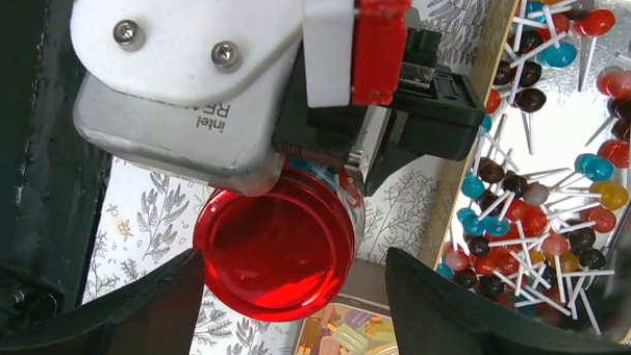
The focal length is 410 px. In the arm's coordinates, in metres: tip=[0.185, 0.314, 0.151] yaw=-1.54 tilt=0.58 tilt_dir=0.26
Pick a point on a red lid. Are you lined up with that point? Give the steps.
Red lid: pixel (278, 248)
Going straight down, the gripper lands at: (297, 250)
Offset right in the image ~ -0.008 m
Offset up in the image ~ 0.000 m
Image right, in the arm's axes = (cos(yaw), sin(yaw)) = (cos(-1.54), sin(-1.54)) = (0.031, -1.000)
Image up, in the arm's axes = (-sin(yaw), cos(yaw)) = (1.000, 0.031)
Move = offset right * image right + offset up * image up = -0.008 * (0.031, -1.000) + 0.000 * (1.000, 0.031) = (0.000, 0.008) m
New position = tip + move = (0.185, 0.314) + (0.000, 0.008) = (0.185, 0.322) m
Length of the move = sqrt(0.000**2 + 0.008**2) = 0.008 m
Lined up (within 0.02 m)? 0.008 < 0.02, so yes
